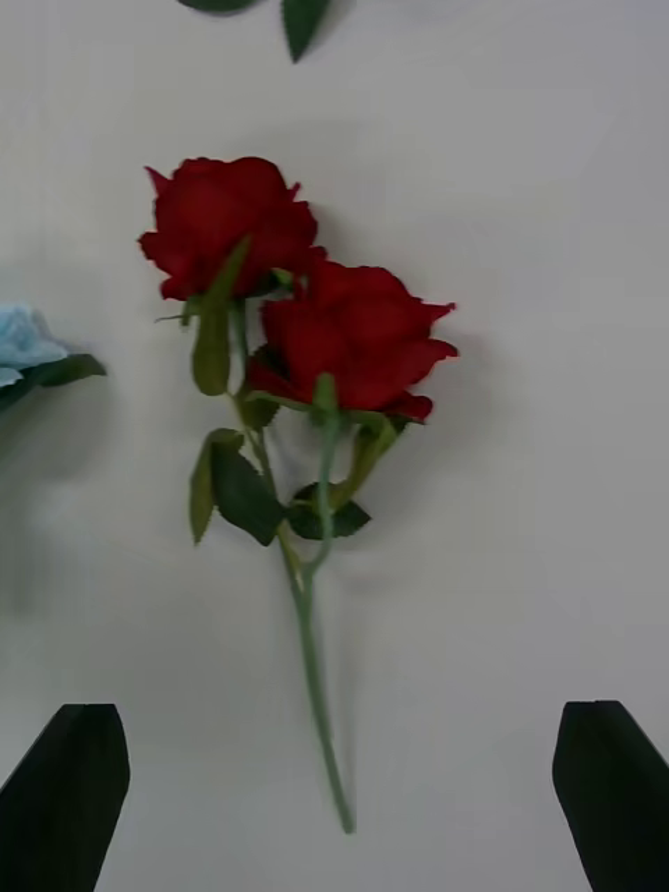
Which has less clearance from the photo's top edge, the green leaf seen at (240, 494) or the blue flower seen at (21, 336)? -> The blue flower.
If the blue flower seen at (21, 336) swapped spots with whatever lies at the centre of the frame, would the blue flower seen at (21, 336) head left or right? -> Right.
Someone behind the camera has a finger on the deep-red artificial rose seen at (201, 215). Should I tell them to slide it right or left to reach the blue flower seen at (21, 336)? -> Left.
